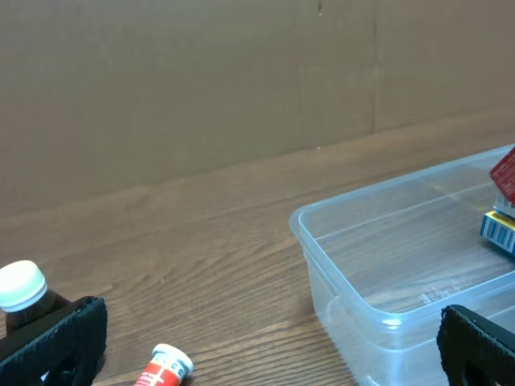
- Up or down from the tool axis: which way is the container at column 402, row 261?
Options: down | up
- down
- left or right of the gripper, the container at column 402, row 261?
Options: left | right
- right
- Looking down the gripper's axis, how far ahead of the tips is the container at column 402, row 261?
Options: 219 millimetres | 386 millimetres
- 219 millimetres
